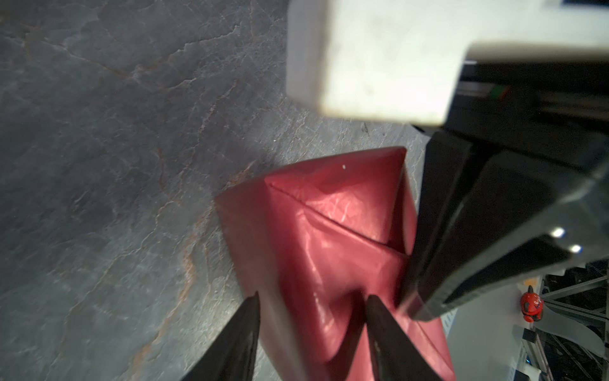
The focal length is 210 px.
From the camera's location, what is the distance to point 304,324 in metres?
0.084

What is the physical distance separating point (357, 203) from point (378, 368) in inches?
2.29

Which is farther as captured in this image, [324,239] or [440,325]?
[440,325]

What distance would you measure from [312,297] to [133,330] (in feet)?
0.511

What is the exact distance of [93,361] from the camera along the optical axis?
0.142 m

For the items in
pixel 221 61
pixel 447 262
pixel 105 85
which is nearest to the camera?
pixel 447 262

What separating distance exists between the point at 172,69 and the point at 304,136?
127 millimetres

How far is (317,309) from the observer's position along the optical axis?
0.083m

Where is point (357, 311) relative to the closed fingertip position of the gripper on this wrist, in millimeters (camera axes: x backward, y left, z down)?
(2, -22, -1)

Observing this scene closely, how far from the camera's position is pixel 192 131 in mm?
177

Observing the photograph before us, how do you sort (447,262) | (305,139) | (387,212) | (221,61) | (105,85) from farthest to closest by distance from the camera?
(305,139) → (221,61) → (105,85) → (387,212) → (447,262)

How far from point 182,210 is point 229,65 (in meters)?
0.125

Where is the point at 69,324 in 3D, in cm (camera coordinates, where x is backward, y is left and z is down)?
(-13.7, 15.3, 8.1)

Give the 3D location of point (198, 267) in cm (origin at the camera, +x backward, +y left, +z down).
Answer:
(-17.6, 9.1, 6.1)

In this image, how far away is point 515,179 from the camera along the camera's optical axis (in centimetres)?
6.4

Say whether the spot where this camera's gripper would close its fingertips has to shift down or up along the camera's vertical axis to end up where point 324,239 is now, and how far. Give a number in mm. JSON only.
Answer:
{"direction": "up", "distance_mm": 32}

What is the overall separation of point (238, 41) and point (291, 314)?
215 millimetres

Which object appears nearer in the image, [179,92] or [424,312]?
[424,312]

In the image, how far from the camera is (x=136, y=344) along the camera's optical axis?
154 millimetres

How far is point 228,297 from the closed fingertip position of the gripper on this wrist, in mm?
123

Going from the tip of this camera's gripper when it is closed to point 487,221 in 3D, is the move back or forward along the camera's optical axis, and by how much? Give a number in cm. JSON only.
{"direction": "back", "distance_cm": 2.4}

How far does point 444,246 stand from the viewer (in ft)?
0.275

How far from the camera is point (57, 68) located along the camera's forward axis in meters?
0.137

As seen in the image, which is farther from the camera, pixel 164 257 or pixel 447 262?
pixel 164 257

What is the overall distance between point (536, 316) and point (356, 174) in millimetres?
817

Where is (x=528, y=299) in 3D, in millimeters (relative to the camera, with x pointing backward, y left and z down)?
(-572, -590, 280)

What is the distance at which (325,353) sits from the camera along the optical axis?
0.084 metres
